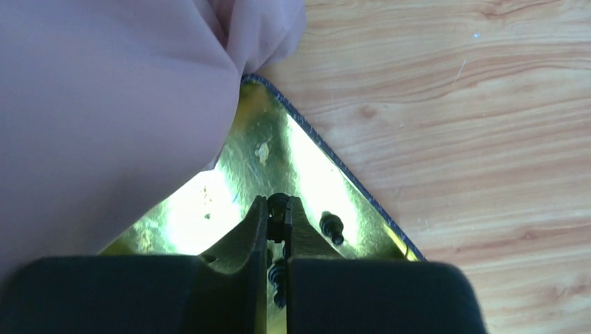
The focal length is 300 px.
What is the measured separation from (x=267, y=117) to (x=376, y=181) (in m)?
0.09

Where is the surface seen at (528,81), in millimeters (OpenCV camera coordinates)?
(156, -56, 196)

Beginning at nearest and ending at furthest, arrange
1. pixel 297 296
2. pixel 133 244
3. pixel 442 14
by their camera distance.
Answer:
1. pixel 297 296
2. pixel 442 14
3. pixel 133 244

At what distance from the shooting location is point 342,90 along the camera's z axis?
19.2cm

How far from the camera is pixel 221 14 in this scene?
173mm

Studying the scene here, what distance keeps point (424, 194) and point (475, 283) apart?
3.53 inches

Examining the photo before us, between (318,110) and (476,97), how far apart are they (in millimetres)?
105

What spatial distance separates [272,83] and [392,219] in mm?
127

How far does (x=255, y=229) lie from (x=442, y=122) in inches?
6.27

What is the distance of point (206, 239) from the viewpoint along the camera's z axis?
0.686 feet

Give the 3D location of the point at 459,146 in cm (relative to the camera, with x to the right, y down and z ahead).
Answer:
(11.5, -1.3, 20.5)

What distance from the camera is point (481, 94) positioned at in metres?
0.20

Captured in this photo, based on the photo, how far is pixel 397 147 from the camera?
7.99 inches

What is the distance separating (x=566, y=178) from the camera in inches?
8.44

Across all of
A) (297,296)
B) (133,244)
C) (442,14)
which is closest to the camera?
(297,296)

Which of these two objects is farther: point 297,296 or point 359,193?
point 359,193

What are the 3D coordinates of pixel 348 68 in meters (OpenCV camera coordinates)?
(0.035, -0.061, 0.189)

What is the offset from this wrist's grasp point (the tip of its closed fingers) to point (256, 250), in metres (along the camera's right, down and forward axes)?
(-0.004, 0.004, -0.068)

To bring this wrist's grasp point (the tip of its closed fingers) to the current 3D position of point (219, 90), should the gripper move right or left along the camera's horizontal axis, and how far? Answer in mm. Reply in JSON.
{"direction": "left", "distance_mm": 32}

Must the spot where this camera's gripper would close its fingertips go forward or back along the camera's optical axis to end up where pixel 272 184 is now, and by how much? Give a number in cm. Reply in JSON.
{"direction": "forward", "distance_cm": 5.3}

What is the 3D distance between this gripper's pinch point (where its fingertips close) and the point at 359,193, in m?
0.08

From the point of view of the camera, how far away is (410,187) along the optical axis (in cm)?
21.0

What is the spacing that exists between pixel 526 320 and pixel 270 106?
269 mm

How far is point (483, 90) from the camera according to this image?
0.644ft

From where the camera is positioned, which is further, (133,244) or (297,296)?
(133,244)

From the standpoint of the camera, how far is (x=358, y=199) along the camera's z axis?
0.21 m
